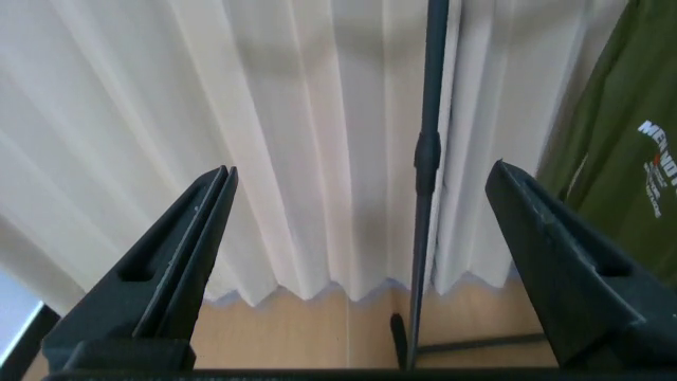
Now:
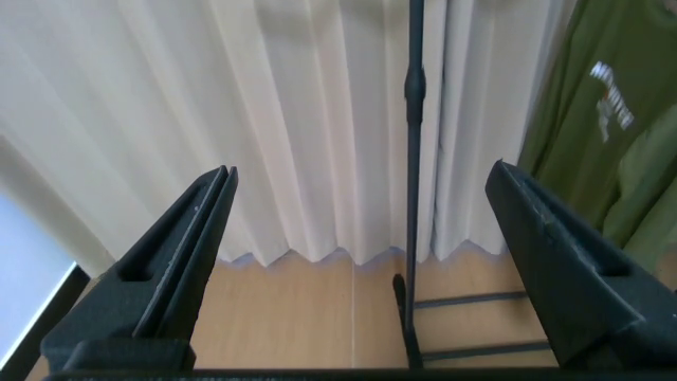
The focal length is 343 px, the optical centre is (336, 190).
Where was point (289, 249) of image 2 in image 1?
[278, 285]
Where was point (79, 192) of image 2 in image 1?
[42, 230]
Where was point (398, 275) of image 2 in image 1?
[396, 315]
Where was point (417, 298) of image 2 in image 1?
[419, 338]
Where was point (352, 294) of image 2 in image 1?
[347, 335]
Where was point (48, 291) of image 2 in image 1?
[9, 335]
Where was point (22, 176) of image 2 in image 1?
out of view
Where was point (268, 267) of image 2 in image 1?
[255, 305]
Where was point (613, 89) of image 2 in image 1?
[666, 156]
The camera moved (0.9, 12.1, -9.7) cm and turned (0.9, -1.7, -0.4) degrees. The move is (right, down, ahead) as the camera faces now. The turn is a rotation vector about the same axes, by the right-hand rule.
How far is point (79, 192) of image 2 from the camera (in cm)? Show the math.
Same point in image 1: (42, 230)
Lens distortion: too large to triangulate
Depth ≈ 110.4 cm
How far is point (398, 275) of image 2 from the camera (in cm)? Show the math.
Same point in image 1: (396, 315)
Lens distortion: small
Without the rotation = (396, 315) rotated by (-0.9, 1.7, 0.4) degrees = (406, 322)
Parallax in y = 322 - 275 = 47 px
Pixels from centre = 322 - 190 = 132 px
Depth = (focal length × move down - pixels from centre × move ahead) / parallax = (343 × 12.1 - 132 × (-9.7)) / 47 = (4150.3 - (-1280.4)) / 47 = 5430.7 / 47 = 115.5 cm
